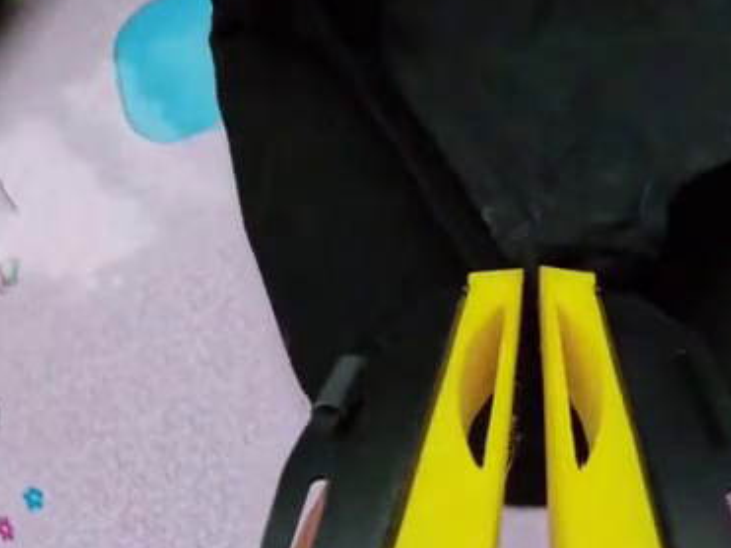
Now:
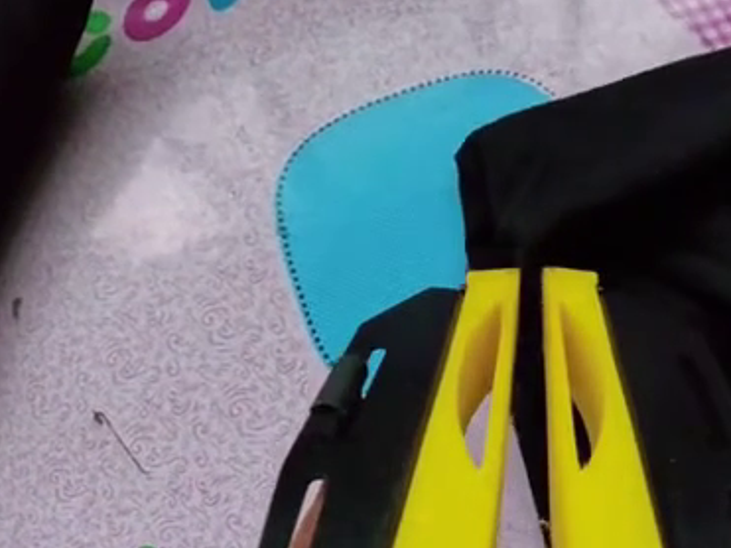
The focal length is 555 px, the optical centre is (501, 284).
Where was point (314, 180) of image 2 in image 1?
[141, 35]
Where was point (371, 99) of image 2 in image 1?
out of view
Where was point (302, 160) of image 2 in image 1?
[136, 26]
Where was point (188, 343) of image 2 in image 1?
[57, 134]
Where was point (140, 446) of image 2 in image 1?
[20, 200]
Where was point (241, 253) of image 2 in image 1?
[95, 80]
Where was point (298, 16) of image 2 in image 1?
out of view
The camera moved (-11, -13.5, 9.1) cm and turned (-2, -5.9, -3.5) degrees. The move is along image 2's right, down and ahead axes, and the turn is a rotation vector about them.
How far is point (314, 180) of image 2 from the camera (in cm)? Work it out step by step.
Same point in image 1: (141, 35)
Lens distortion: too large to triangulate
Depth by eye ≈ 20.3 cm
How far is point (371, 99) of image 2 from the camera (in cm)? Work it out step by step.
Same point in image 1: out of view, so can't triangulate
Depth by eye ≈ 21.1 cm
